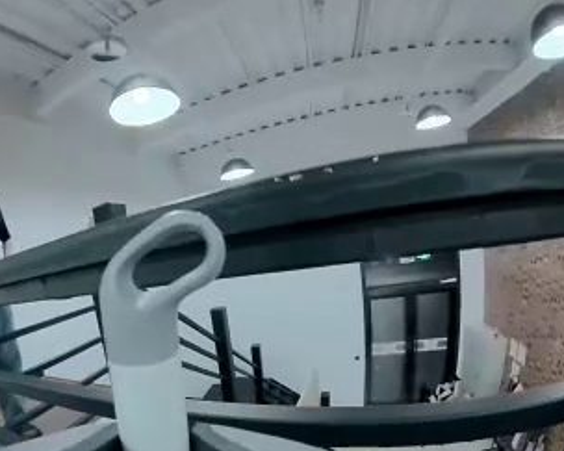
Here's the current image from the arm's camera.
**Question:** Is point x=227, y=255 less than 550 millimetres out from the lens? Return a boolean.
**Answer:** true

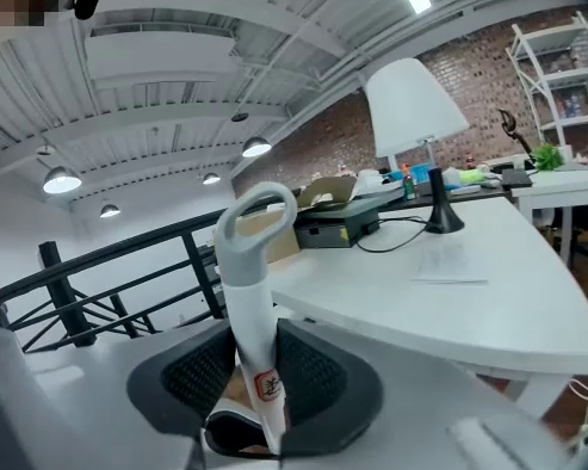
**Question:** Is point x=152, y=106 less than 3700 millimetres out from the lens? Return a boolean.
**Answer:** true

